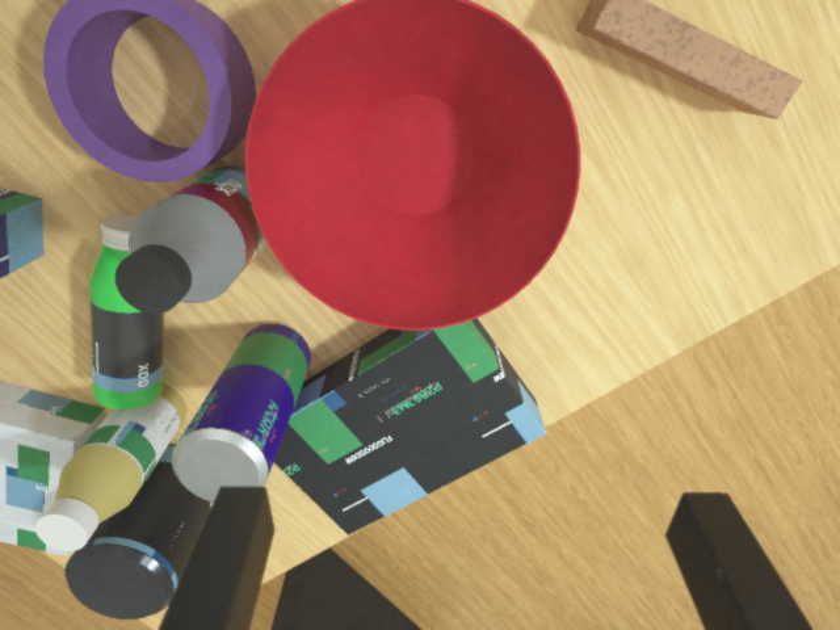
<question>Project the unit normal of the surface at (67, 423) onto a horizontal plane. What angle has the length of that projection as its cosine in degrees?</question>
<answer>~0 deg.</answer>
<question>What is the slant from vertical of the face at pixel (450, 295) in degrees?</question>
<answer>~27 deg.</answer>
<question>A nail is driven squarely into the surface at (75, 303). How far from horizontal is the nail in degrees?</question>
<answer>~90 deg.</answer>
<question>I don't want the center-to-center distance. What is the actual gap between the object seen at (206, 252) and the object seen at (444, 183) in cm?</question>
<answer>~1.0 centimeters.</answer>
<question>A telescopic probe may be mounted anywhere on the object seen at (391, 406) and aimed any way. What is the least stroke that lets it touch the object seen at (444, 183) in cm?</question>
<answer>~2.1 centimeters.</answer>
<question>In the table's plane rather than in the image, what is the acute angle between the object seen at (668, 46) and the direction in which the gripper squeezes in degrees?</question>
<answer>~21 deg.</answer>
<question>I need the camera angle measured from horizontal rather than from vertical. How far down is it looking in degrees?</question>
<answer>~64 deg.</answer>
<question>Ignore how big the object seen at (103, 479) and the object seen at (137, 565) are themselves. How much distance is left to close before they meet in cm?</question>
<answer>~1.3 centimeters.</answer>
